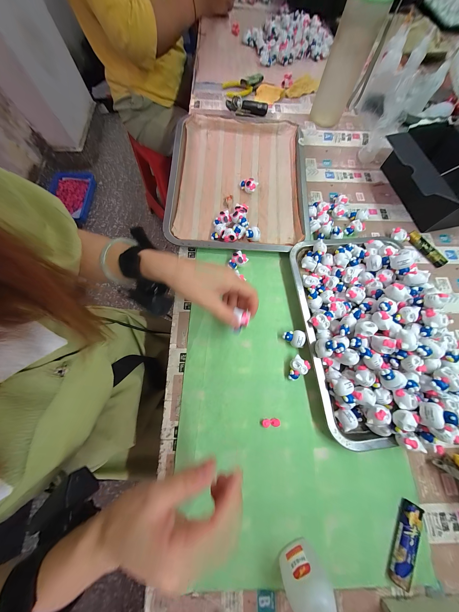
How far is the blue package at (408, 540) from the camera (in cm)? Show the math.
Endpoints: (413, 503), (397, 586)
True span ~ 9.8 cm
Apparent span = sqrt((413 - 397)**2 + (586 - 503)**2) = 85 px
Focal length ~ 190 px
Depth = focal length * true span / apparent span = 190 * 9.8 / 85 = 21.9 cm
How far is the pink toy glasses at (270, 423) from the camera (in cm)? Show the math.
Endpoints: (260, 423), (280, 422)
True span ~ 2.7 cm
Apparent span = sqrt((280 - 260)**2 + (423 - 422)**2) = 20 px
Depth = focal length * true span / apparent span = 190 * 2.7 / 20 = 25.6 cm
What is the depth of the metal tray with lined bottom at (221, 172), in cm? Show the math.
Endpoints: (168, 186), (300, 186)
True span ~ 26.1 cm
Apparent span = 300 - 168 = 132 px
Depth = focal length * true span / apparent span = 190 * 26.1 / 132 = 37.6 cm
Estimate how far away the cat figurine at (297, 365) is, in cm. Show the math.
Endpoints: (296, 354), (296, 379)
True span ~ 3.6 cm
Apparent span = 379 - 354 = 25 px
Depth = focal length * true span / apparent span = 190 * 3.6 / 25 = 27.4 cm
